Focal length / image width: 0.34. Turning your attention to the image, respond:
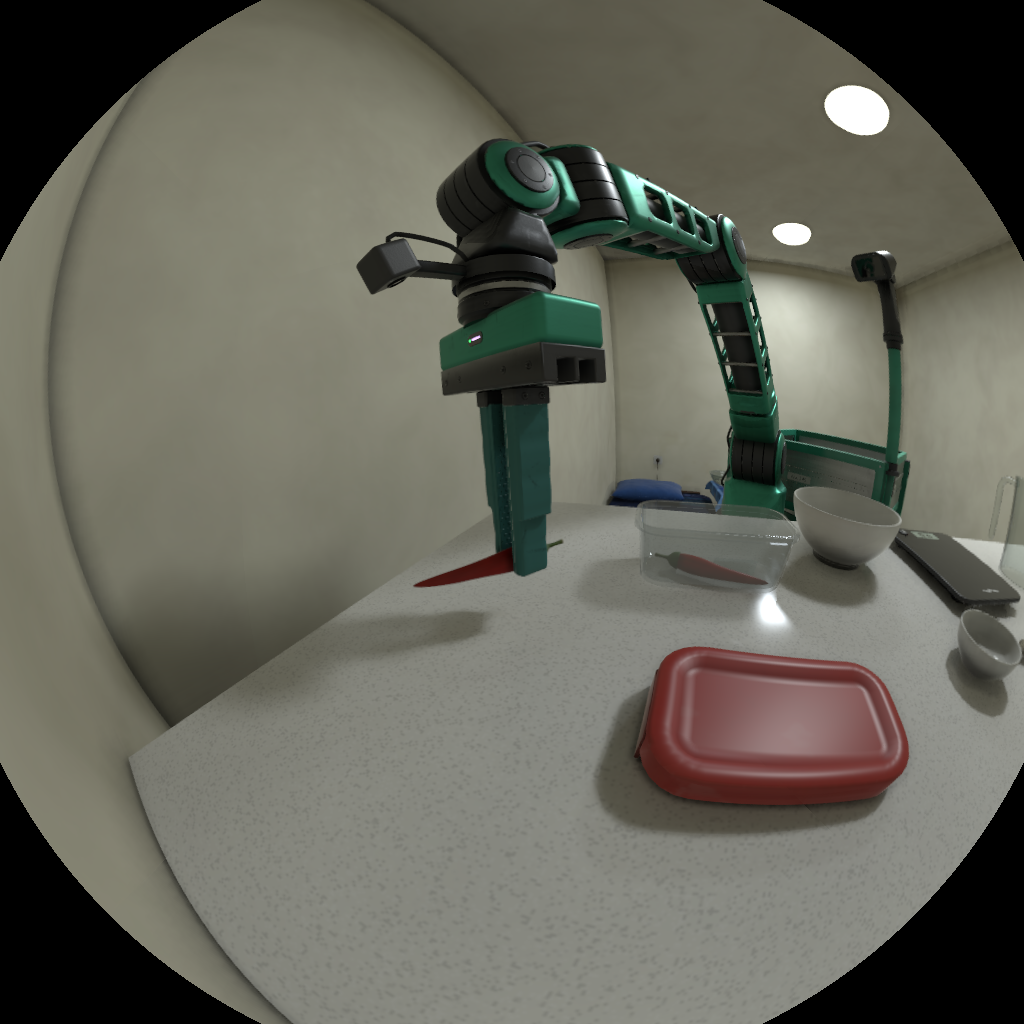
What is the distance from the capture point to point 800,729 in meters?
0.106

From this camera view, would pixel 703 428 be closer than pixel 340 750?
No

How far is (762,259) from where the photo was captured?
6.289 ft

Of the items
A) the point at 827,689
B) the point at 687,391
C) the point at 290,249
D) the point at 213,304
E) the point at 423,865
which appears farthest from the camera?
the point at 687,391

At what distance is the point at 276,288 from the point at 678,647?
67.9 centimetres

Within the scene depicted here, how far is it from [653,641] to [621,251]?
337.3 cm

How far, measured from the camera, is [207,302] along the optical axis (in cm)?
27.4

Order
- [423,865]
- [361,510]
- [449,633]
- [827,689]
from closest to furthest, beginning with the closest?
[423,865] → [827,689] → [449,633] → [361,510]

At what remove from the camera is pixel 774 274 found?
1.939 m

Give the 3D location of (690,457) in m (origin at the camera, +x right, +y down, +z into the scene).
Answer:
(1.680, -0.513, 2.909)

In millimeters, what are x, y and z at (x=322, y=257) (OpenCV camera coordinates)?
(-334, -448, 422)

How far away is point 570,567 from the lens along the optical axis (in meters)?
0.347

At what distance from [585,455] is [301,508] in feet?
6.047

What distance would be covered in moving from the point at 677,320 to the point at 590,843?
3.427 metres

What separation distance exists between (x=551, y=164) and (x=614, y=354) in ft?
10.377

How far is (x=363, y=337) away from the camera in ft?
1.812

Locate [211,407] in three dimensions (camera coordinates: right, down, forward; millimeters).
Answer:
(-407, -142, 324)

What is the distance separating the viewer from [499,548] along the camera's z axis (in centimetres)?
25.9

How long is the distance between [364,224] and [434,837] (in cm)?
85.6

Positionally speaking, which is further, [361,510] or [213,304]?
[361,510]

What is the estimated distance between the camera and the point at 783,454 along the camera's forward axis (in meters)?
0.557

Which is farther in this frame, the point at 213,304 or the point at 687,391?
the point at 687,391

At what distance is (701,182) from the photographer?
1.129m
